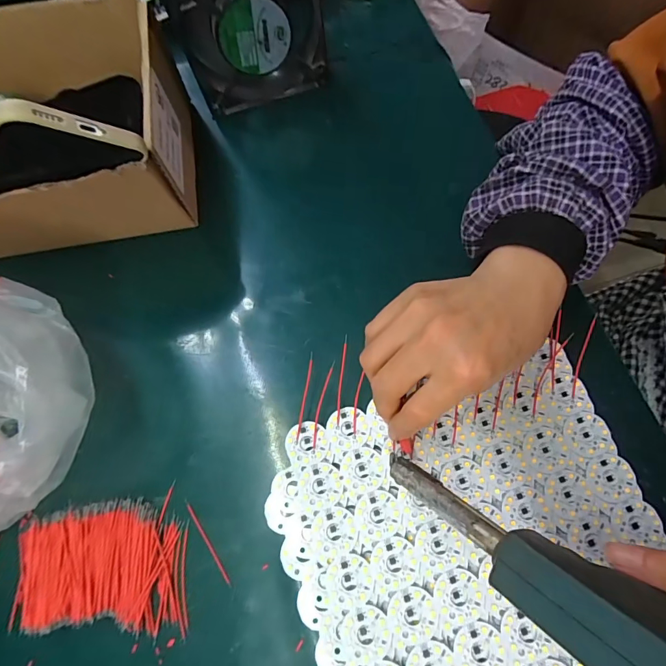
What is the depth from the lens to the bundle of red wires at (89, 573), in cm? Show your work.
Edges: (19, 566), (186, 566)
Physical span across the line of sight ≈ 11.1 cm
Span in pixels = 186 - 19 = 167 px
Focal length ≈ 400 px
Distance from the camera = focal length · physical span / span in pixels = 400 · 11.1 / 167 = 26.6 cm
